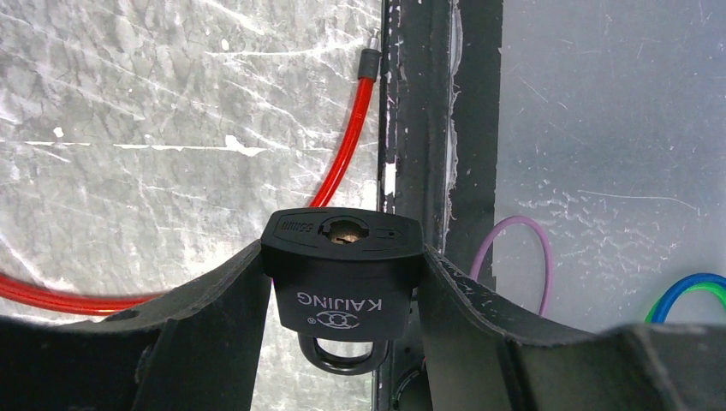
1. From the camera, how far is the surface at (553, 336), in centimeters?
6.2 cm
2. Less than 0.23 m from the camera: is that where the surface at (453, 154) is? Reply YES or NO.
NO
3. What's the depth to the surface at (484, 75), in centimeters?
36.0 cm
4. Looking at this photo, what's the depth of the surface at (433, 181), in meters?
0.360 m
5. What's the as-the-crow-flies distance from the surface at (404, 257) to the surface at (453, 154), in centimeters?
25.9 cm
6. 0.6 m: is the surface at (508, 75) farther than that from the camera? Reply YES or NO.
NO
